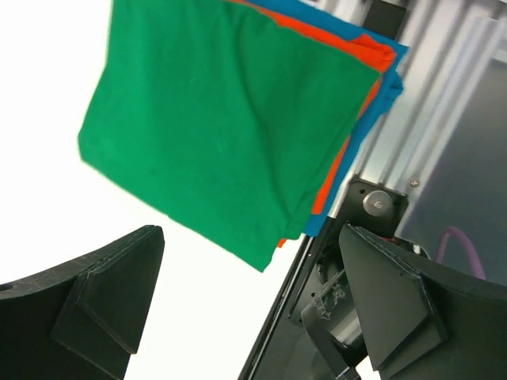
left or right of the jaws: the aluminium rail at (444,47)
right
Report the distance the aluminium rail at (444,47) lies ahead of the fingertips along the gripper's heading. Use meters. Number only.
0.226
